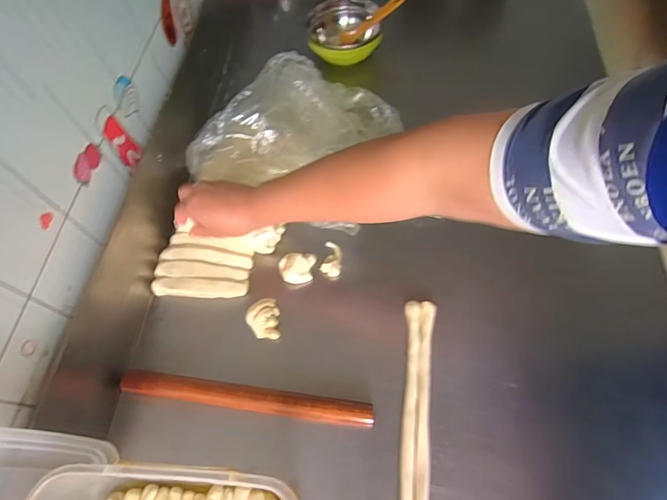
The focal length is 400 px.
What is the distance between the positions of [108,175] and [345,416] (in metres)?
0.43

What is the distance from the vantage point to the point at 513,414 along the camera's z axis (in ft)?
1.53

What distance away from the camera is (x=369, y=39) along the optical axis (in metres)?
0.71

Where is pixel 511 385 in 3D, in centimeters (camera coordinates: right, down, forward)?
(21.4, 16.4, 48.1)

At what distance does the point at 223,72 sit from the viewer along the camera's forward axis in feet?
2.58

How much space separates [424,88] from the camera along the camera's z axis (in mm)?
1161

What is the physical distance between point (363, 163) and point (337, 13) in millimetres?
548

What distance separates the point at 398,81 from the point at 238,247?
0.80 metres

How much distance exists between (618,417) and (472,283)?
21.7 cm

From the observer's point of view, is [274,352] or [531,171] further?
[274,352]

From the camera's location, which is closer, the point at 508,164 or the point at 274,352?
the point at 508,164

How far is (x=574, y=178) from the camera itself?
24.8cm

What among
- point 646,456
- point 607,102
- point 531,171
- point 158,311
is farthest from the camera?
point 158,311

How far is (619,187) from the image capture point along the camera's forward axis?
23.5 cm

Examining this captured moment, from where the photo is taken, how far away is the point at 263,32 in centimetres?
98.6

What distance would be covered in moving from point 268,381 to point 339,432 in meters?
0.11

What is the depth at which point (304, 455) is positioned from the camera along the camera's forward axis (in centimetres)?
46.0

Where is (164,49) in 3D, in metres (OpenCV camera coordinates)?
(-0.266, -0.315, 0.638)

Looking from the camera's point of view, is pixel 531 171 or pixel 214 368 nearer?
pixel 531 171

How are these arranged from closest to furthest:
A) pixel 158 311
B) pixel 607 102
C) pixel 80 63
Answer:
pixel 607 102
pixel 80 63
pixel 158 311

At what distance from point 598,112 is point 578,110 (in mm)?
13

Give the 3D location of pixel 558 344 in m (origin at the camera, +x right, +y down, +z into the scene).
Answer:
(0.278, 0.117, 0.493)

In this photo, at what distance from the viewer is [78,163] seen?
1.581ft
